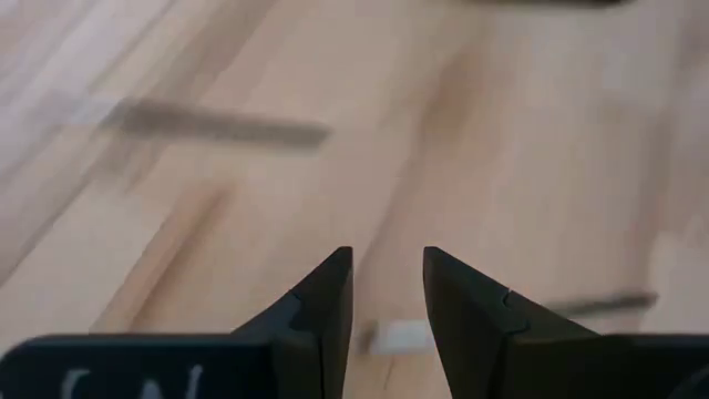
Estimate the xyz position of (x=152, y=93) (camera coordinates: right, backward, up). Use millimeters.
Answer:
(-110, -192, 59)

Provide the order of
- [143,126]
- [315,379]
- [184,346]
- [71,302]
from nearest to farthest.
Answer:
[184,346] < [315,379] < [71,302] < [143,126]

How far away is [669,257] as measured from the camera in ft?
0.645

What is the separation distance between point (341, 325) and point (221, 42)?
7.45 inches

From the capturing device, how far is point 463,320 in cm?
7.6

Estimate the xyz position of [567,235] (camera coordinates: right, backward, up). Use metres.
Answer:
(0.114, -0.194, -0.018)

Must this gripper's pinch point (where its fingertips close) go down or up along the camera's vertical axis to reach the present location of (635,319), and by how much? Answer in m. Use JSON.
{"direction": "down", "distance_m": 0.042}

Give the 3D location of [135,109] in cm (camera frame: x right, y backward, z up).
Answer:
(-11.7, -18.8, 4.9)

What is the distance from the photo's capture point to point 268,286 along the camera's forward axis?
0.168 m

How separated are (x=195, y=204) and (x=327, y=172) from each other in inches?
2.65

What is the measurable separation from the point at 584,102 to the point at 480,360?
0.215m

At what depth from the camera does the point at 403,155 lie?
197mm

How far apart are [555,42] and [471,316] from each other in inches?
9.23

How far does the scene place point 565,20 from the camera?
0.242 metres

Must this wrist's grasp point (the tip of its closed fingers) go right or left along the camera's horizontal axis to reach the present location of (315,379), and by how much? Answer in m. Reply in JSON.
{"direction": "left", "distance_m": 0.017}

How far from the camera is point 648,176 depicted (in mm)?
211

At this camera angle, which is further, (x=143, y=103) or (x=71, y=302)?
(x=143, y=103)

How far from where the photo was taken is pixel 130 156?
0.180 m

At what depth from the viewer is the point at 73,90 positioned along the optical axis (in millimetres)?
187

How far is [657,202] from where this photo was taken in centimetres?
20.7

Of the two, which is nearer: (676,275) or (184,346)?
(184,346)

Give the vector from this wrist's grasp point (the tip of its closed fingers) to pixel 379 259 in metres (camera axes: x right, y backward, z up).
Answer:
(0.001, -0.069, -0.009)

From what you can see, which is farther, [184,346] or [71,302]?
[71,302]

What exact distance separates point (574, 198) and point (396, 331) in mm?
126

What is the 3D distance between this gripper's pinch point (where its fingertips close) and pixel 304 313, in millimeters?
48

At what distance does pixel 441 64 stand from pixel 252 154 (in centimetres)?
12.6

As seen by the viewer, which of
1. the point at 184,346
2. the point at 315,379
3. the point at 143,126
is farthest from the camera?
the point at 143,126
